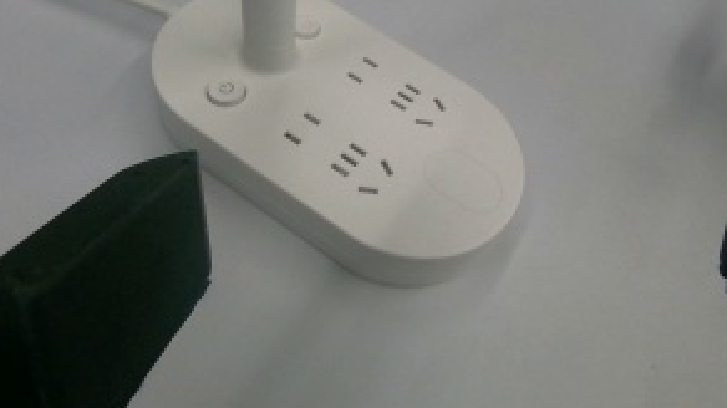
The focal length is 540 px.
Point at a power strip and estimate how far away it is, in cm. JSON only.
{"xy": [359, 143], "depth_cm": 22.8}
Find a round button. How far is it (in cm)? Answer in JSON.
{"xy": [227, 90], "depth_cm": 22.8}
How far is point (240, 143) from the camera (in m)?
0.217
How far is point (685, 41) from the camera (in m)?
0.366
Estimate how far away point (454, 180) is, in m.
0.227
